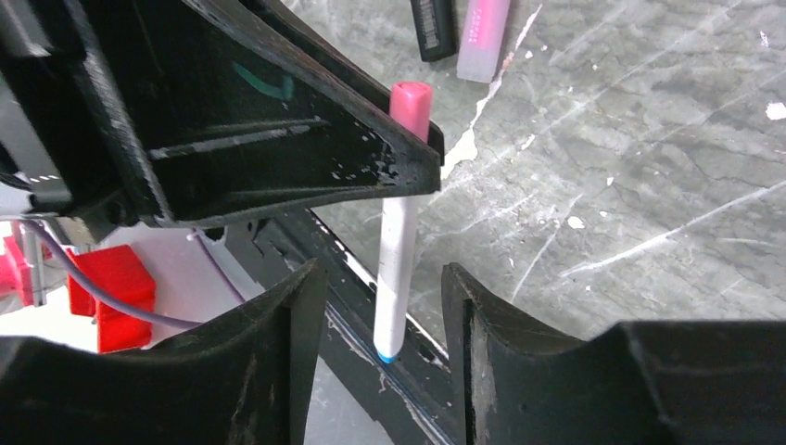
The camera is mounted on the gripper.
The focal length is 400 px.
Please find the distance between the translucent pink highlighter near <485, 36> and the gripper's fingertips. 14.8cm
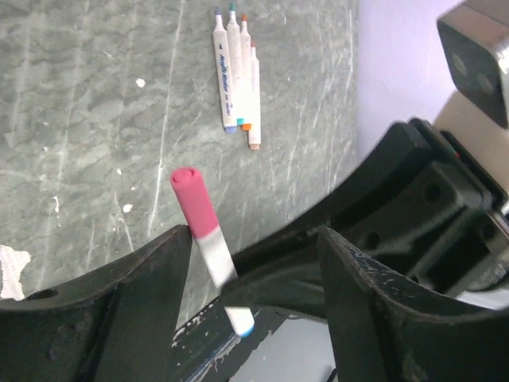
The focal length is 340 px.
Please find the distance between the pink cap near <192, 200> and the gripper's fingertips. 3.1cm
